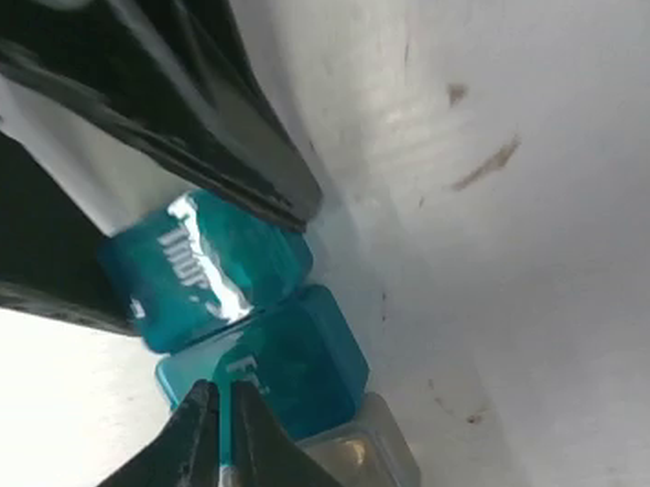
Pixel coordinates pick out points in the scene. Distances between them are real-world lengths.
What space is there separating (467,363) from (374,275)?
0.095ft

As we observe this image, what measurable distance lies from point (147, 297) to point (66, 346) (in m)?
0.055

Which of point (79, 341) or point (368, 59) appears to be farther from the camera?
point (79, 341)

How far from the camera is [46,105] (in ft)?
0.577

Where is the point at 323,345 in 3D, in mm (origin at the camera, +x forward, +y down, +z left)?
(139, 20, 1)

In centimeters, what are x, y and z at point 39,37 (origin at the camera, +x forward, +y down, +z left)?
(8.8, -2.6, 3.6)

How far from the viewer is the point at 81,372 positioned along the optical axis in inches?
7.48

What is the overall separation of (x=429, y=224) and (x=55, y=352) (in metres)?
0.107

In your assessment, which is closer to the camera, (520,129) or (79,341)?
(520,129)

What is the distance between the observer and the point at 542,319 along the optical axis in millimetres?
160

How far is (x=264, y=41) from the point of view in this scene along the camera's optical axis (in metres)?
0.163

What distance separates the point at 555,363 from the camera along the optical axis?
16.2cm

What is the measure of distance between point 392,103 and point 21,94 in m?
0.093

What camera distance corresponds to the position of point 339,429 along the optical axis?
0.139 m

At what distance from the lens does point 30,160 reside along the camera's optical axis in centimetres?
15.5

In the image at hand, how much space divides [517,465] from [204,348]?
0.078 meters

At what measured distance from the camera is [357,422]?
0.457 feet

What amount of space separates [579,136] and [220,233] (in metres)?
0.075

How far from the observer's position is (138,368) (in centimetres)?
18.6

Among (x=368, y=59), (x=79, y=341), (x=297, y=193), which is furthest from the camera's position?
(x=79, y=341)

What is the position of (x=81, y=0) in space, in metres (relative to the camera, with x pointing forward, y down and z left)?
(0.088, -0.030, 0.030)

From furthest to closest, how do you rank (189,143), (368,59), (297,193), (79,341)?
(79,341) → (368,59) → (297,193) → (189,143)

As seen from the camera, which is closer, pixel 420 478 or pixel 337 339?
pixel 337 339
